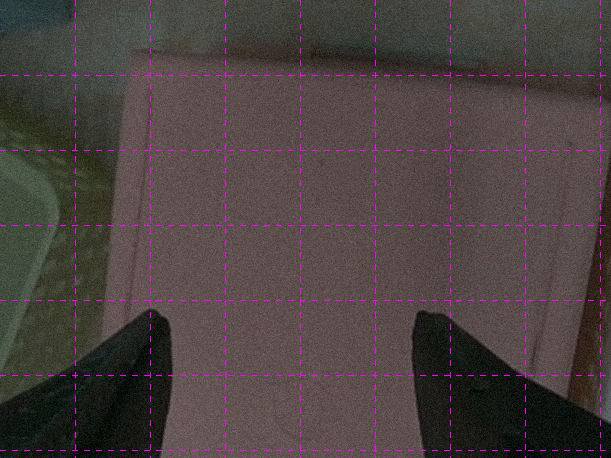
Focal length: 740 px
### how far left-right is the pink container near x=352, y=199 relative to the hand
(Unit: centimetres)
1.9 cm right

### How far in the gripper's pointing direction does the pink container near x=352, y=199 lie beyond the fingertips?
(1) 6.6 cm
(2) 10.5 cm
2

